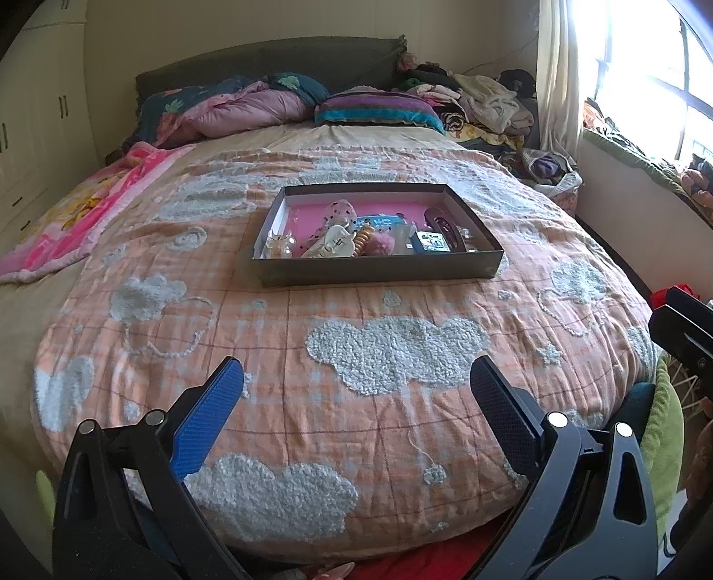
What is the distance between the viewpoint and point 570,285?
334 mm

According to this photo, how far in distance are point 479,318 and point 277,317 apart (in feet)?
0.72

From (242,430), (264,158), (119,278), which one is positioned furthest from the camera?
(264,158)

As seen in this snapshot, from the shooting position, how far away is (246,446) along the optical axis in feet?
0.62

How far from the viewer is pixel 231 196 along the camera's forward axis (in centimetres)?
50.7

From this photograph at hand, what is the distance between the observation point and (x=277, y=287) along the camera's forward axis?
0.31 m

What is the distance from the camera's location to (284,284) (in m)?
0.32

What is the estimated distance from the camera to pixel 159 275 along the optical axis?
0.32 m

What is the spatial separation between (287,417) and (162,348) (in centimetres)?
15.9

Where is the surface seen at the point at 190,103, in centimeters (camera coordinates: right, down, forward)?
(-78.5, -87.7, 92.4)

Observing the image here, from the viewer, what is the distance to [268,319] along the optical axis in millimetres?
278

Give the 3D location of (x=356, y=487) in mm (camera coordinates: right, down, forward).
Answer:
(1, 154, 178)

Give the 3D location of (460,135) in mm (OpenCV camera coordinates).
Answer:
(654, -961, 1473)

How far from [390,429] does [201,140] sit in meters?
1.46

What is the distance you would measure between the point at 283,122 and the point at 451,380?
140.9cm

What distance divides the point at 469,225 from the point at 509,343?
20.8 centimetres

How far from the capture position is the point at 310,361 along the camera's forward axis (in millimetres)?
246

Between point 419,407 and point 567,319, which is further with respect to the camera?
point 567,319

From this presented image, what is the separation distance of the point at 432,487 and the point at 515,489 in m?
0.10

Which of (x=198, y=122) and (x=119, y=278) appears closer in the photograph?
(x=119, y=278)

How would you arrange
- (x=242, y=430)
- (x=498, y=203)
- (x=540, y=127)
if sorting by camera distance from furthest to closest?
(x=540, y=127)
(x=498, y=203)
(x=242, y=430)

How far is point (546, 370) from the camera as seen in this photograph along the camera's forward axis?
0.768 feet

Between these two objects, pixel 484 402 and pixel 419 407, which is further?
pixel 419 407
